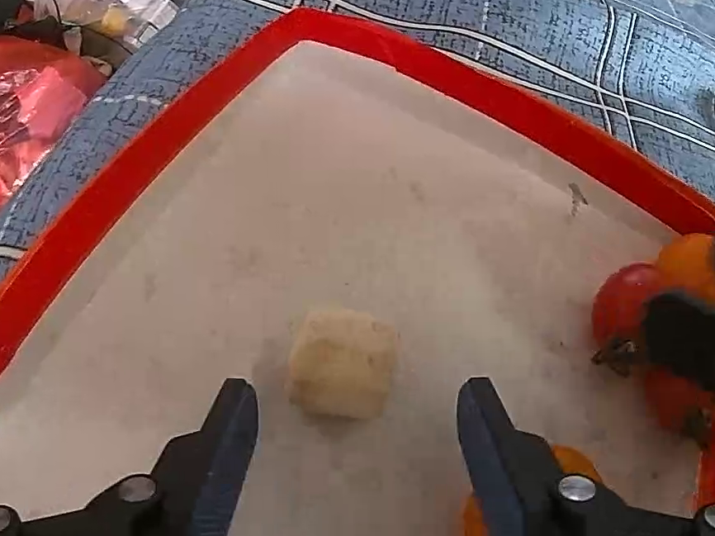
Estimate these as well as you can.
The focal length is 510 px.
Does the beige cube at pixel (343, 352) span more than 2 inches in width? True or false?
false
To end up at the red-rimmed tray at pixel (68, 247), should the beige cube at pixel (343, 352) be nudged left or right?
left
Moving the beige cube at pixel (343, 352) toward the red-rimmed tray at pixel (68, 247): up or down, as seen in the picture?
up
